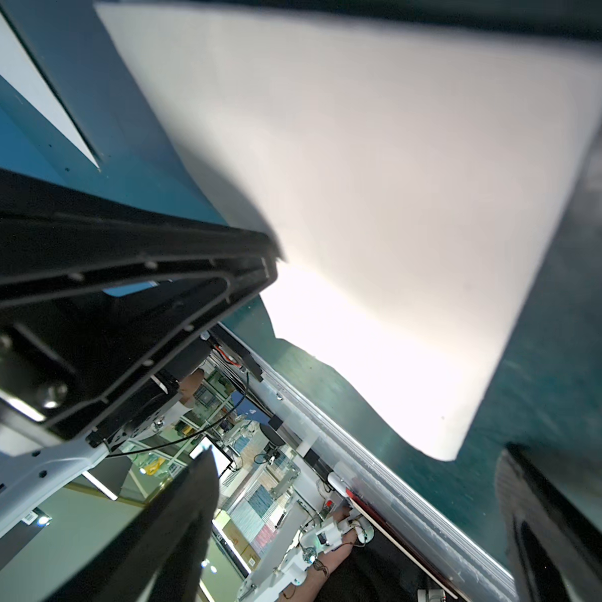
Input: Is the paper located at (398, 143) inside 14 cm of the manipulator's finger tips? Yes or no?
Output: yes
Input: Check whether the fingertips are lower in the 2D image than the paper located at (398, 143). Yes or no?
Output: yes
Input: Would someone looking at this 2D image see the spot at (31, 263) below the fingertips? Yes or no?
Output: no
